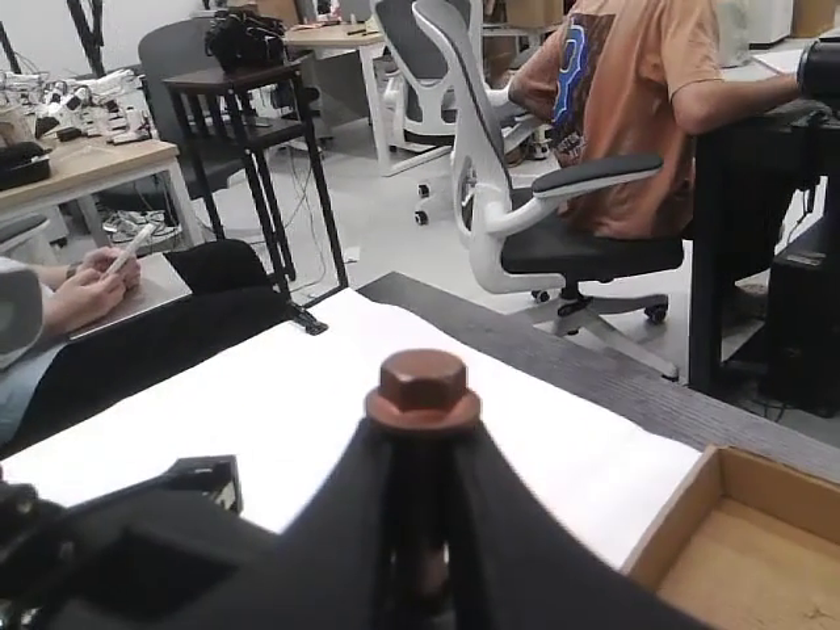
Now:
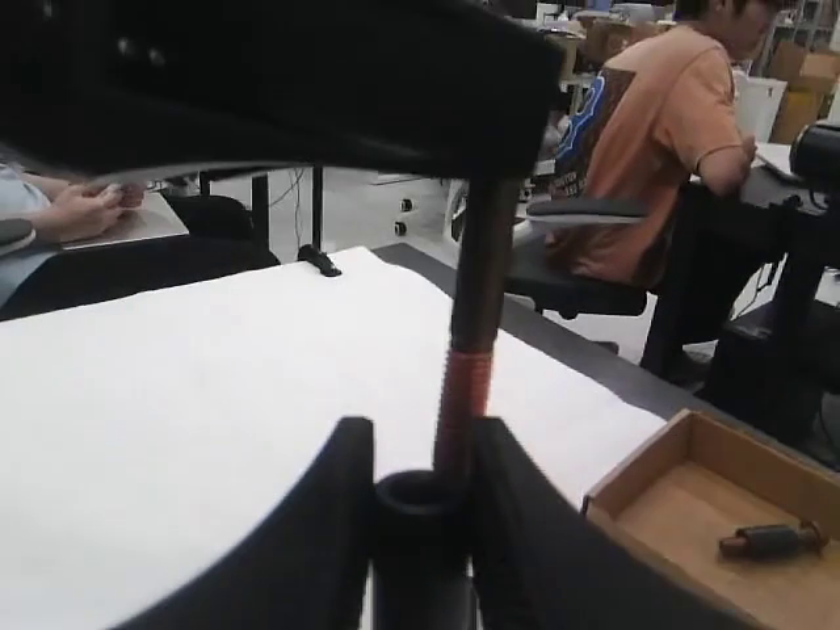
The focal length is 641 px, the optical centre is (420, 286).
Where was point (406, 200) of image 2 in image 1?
[422, 185]
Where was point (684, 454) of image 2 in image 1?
[719, 494]
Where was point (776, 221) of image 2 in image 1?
[802, 143]
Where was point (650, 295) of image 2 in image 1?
[686, 243]
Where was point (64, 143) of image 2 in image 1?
moved
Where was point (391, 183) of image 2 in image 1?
[404, 170]
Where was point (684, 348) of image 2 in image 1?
[737, 284]
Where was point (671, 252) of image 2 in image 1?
[695, 198]
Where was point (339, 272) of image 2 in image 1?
[325, 326]
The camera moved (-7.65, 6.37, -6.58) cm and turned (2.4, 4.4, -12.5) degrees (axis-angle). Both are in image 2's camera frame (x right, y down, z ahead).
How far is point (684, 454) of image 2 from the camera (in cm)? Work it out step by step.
Same point in image 1: (719, 494)
Lens distortion: small
Without the rotation = (719, 494) rotated by (-2.4, -4.4, 12.5) degrees = (612, 571)
Disparity in y = 571 - 454 = 117 px
Pixels from centre = 571 - 286 = 285 px
Depth = (focal length * move down - pixels from centre * move ahead) / disparity = (641 * 6.37 - 285 * (-6.58)) / 117 = (4083.17 - (-1875.3)) / 117 = 5958.47 / 117 = 50.9 cm
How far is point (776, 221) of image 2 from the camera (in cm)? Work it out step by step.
Same point in image 1: (802, 143)
Lens distortion: small
Without the rotation = (802, 143) rotated by (-2.4, -4.4, 12.5) degrees = (754, 253)
Disparity in y = 253 - 221 = 32 px
Pixels from centre = 253 - 286 = -33 px
Depth = (focal length * move down - pixels from centre * move ahead) / disparity = (641 * 6.37 - (-33) * (-6.58)) / 32 = (4083.17 - 217.14) / 32 = 3866.03 / 32 = 120.8 cm
